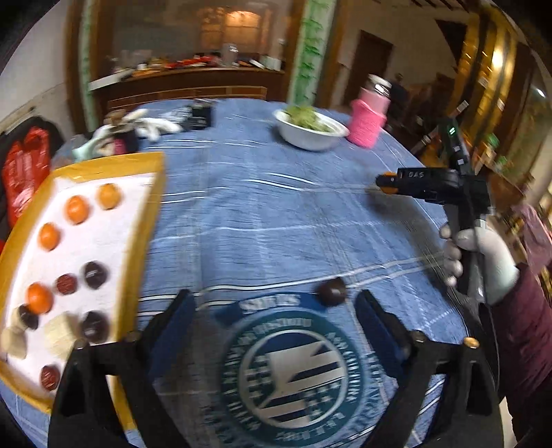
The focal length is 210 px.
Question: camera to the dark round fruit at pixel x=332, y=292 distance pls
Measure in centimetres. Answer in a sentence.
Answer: Relative to the camera, the dark round fruit at pixel x=332, y=292 sits at a depth of 17.2 centimetres.

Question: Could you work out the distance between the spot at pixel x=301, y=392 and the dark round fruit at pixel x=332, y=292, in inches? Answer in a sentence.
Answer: The actual distance between the spot at pixel x=301, y=392 and the dark round fruit at pixel x=332, y=292 is close to 3.5 inches.

